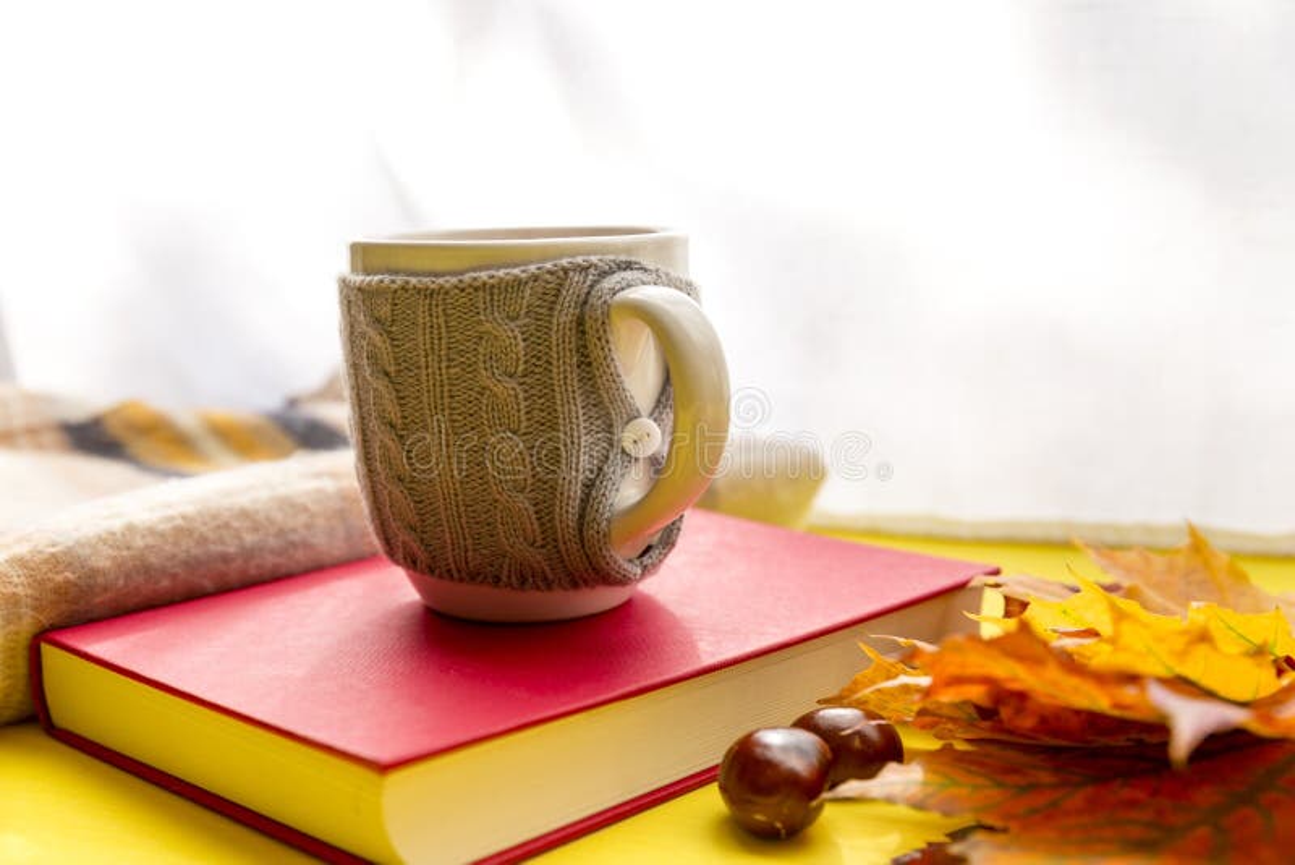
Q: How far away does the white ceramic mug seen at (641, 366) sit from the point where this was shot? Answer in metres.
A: 0.572
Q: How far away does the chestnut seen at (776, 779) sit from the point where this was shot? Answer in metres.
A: 0.508
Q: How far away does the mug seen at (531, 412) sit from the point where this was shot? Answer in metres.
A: 0.557
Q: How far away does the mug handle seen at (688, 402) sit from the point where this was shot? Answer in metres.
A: 0.554
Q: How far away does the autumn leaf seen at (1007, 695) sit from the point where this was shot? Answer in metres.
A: 0.510
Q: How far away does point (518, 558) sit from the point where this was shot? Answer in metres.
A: 0.573
